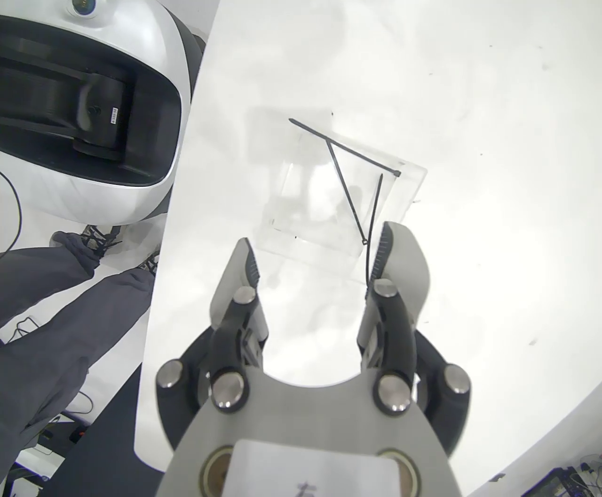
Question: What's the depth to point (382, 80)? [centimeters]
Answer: 16.6

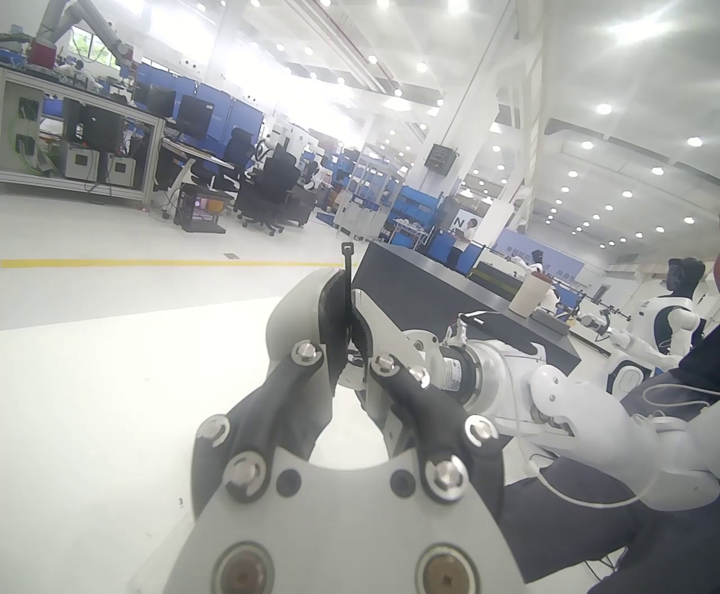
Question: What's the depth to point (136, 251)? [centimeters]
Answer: 212.9

